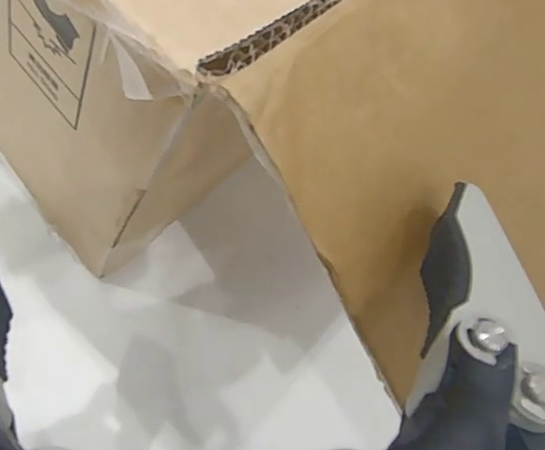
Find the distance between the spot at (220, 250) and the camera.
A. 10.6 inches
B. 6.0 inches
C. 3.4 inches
A
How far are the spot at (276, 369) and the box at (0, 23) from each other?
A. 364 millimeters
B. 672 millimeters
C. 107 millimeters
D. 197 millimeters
D
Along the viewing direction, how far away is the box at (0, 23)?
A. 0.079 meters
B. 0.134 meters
B
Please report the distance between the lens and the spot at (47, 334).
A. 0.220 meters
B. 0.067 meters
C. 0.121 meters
A
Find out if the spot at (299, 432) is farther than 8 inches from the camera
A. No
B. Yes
B
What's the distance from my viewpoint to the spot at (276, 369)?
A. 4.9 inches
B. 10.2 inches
B
